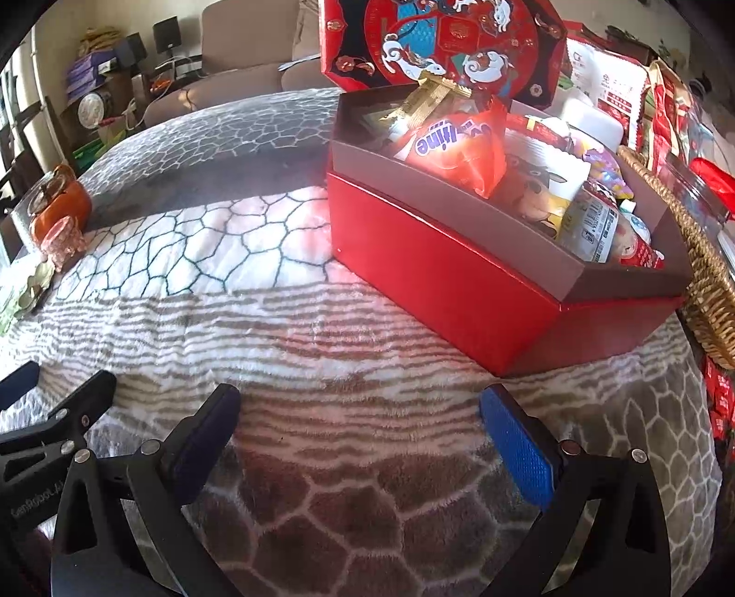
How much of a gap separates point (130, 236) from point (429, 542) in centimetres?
28.0

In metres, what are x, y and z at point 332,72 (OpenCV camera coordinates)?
(-0.032, -0.216, 0.208)

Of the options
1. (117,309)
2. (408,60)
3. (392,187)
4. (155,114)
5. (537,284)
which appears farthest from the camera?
(155,114)

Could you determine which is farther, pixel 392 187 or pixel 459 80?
pixel 459 80

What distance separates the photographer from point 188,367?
0.368 feet

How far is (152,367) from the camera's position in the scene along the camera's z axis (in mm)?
110

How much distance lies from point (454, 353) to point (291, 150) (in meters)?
0.240

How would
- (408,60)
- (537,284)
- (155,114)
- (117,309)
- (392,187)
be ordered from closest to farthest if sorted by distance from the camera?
(537,284) → (392,187) → (117,309) → (408,60) → (155,114)

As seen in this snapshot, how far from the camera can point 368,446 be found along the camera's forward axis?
0.096 metres

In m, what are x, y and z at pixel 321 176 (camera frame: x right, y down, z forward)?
(-0.036, -0.097, 0.210)

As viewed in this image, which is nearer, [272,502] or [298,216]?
[272,502]

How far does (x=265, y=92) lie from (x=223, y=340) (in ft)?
3.357

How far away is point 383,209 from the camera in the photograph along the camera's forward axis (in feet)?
0.347

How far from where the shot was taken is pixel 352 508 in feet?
0.268

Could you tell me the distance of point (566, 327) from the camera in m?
0.082

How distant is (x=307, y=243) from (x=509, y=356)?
0.121 meters

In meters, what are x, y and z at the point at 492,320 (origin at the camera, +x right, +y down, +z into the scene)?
(0.046, 0.008, 0.098)

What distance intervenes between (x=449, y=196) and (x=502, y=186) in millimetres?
25

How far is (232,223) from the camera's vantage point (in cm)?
17.6

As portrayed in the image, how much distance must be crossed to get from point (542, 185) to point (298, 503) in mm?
148

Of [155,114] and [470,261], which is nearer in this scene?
[470,261]

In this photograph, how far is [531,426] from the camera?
74 millimetres

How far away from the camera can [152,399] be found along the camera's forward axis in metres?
0.100
